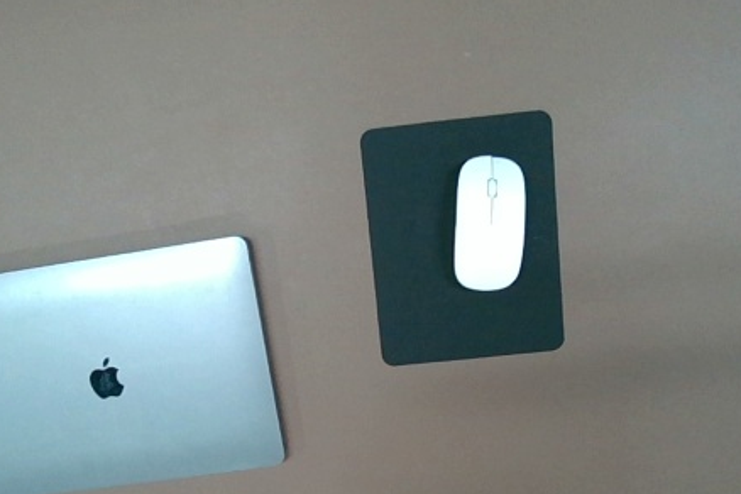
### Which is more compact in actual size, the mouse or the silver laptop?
The mouse.

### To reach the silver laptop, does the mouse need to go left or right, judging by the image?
Left.

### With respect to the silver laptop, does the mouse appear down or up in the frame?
Up.

